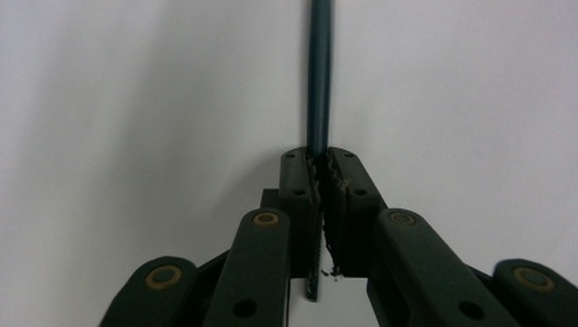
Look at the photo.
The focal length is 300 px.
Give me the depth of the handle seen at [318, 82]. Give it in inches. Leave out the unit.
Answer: 4.0
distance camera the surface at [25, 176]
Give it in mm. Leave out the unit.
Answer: 108
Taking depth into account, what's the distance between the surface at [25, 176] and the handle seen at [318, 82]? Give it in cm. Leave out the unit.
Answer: 11.2
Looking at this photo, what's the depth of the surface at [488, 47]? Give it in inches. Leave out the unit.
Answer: 4.0
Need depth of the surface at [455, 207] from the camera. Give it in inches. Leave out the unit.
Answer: 4.4
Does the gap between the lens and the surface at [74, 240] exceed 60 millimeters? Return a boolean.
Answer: True
